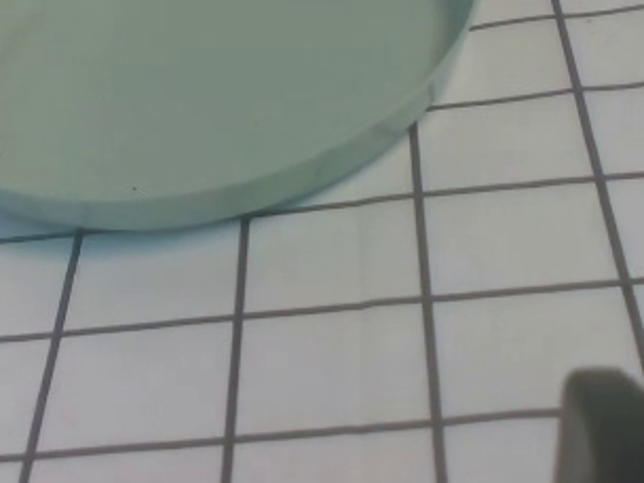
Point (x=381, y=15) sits 17.0 inches from the camera.
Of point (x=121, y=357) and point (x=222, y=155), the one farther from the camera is point (x=222, y=155).
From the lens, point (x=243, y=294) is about 13.6 inches away.
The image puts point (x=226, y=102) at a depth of 16.0 inches.
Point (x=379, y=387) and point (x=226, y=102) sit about 5.2 inches from each other.
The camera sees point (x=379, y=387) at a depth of 12.3 inches.
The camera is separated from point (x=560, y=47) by 16.1 inches.
